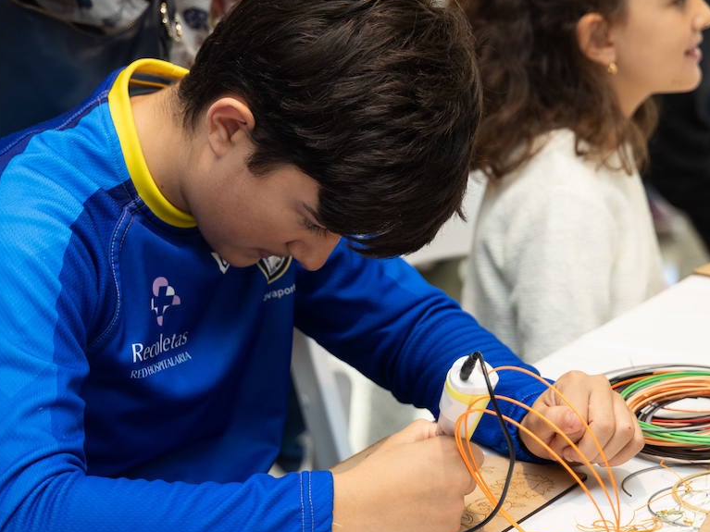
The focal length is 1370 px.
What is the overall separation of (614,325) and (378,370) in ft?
0.88

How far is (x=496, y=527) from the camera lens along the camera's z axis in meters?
1.09

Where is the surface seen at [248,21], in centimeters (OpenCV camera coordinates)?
(-9, -20, 114)

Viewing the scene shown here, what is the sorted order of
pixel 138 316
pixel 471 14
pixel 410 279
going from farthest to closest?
pixel 471 14, pixel 410 279, pixel 138 316

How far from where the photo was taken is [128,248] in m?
1.19

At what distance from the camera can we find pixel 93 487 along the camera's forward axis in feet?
3.40

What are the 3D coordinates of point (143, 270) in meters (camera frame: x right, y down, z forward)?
(-0.18, 0.00, 1.21)

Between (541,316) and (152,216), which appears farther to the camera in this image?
(541,316)

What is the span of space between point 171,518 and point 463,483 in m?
0.22

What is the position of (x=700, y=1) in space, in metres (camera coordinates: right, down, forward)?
(0.50, -0.38, 1.96)

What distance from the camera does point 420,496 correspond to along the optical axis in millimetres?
1055

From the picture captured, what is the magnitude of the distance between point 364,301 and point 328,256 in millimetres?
171

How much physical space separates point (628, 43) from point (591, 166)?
0.21 m

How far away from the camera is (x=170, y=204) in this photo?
1.22m

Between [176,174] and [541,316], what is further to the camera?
[541,316]

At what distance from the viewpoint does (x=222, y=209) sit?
1184 mm

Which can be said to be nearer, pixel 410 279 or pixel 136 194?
pixel 136 194

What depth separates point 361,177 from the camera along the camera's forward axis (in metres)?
1.10

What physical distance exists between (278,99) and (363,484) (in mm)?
311

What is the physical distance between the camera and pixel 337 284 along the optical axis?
4.78 feet

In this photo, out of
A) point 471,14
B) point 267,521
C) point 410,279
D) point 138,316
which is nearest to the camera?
point 267,521

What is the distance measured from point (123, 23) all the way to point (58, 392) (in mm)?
604

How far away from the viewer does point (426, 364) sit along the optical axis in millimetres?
1423
